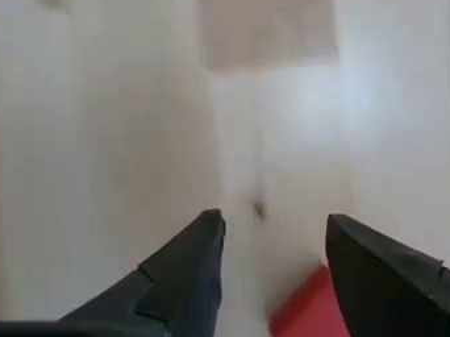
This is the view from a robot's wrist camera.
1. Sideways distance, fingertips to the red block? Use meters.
Right: 0.013 m
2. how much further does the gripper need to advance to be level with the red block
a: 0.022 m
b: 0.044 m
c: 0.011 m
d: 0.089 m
a
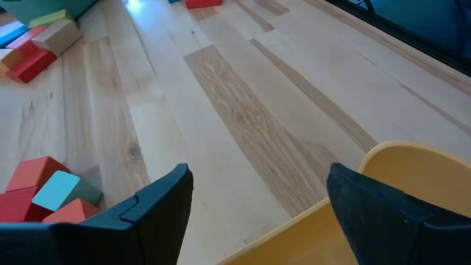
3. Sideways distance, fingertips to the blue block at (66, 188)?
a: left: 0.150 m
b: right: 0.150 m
a
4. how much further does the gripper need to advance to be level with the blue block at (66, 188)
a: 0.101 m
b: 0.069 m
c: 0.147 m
b
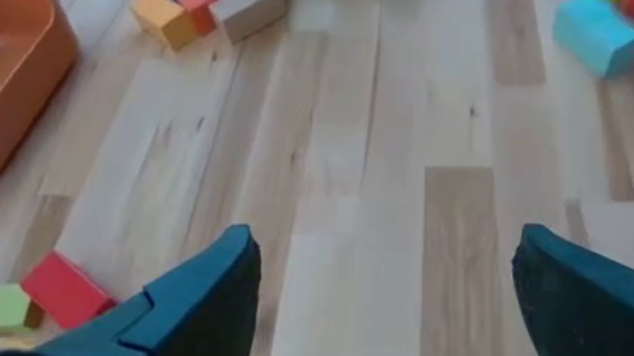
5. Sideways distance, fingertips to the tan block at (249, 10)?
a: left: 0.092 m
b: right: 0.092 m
a
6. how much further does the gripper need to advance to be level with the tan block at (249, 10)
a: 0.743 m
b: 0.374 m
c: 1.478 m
b
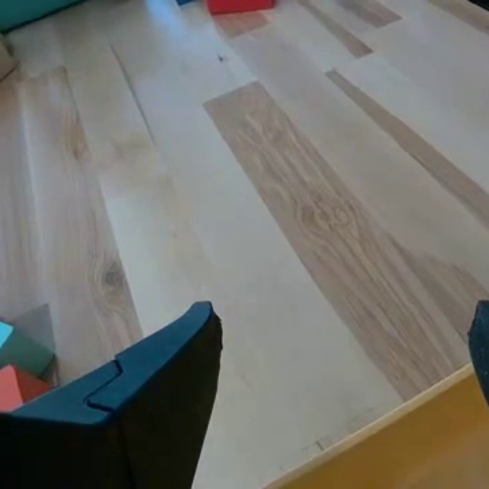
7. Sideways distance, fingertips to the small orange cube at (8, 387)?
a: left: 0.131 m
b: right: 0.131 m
a
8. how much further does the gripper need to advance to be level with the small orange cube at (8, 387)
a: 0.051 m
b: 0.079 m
a
